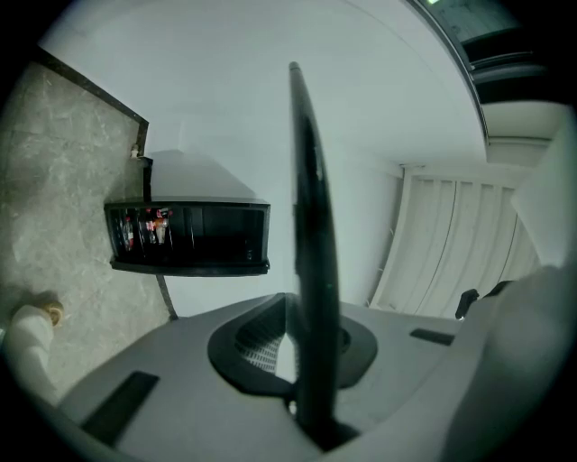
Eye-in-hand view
Which one is closer to the lens, point 348,186 or the shelf @ 216,236, in this image? -> That would be the shelf @ 216,236.
Is point 345,263 more in the foreground than the fridge @ 189,237? (yes/no) -> No.
How far away does point 412,194 sit from the point where this was shot? [inches] -> Roughly 50.5 inches from the viewpoint.
Please tell me the depth of point 347,146 as seen from the camera. [inches] -> Somewhere near 41.6 inches.
Give me the direct distance from the fridge @ 189,237 to the shelf @ 216,236. [inches] -> ~8.1 inches
